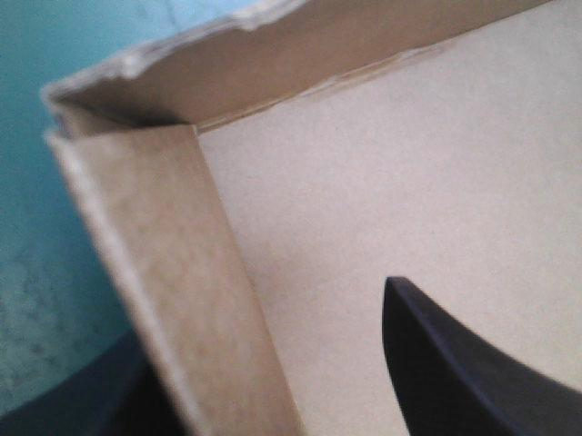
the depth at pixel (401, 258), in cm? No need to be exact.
I'd say 18 centimeters.
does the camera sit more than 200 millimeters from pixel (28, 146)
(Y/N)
N
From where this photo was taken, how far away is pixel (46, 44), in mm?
146 millimeters, roughly.
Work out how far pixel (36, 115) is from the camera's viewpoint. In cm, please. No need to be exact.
Roughly 15 centimeters.
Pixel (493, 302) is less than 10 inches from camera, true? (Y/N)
Y
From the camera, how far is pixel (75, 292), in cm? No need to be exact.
Roughly 16 centimeters from the viewpoint.
